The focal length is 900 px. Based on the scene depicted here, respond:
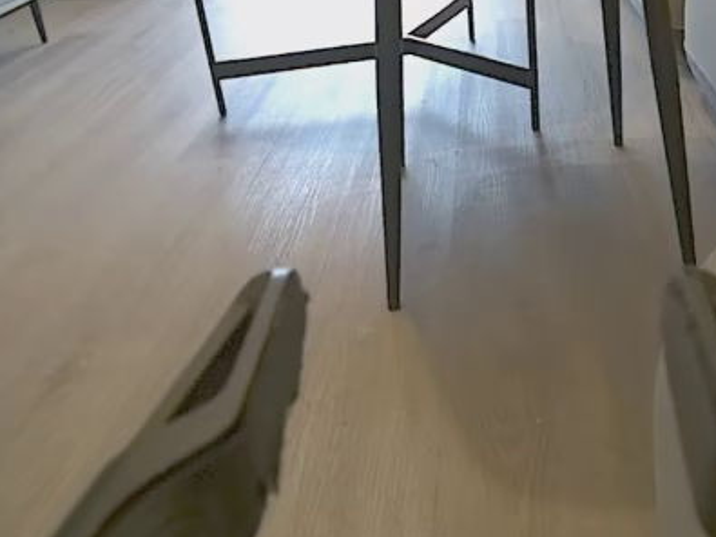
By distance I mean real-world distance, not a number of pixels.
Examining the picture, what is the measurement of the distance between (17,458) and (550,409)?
0.578 m

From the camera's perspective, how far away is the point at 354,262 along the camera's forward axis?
130.5 centimetres

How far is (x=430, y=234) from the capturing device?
4.351 feet

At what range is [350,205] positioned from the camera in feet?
4.819

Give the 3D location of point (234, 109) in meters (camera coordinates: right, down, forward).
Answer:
(-0.276, -0.360, 2.042)

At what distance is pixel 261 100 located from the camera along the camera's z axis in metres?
2.062

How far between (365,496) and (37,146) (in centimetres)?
142.0

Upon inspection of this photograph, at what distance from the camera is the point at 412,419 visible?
3.177ft

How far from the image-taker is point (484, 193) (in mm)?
1419

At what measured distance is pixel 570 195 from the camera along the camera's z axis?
135.3 cm

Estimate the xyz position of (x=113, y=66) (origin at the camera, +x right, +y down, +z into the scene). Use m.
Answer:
(-0.681, -0.570, 2.558)

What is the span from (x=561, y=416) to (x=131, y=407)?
0.492 m

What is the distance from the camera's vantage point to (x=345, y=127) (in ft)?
5.947

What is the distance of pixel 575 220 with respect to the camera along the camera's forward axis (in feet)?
4.224

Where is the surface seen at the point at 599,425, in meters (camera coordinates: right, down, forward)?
(0.243, 0.158, 0.905)

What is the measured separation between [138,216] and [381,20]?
0.700 meters

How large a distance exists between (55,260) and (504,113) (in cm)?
84.3

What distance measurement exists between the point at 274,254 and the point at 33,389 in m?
0.372
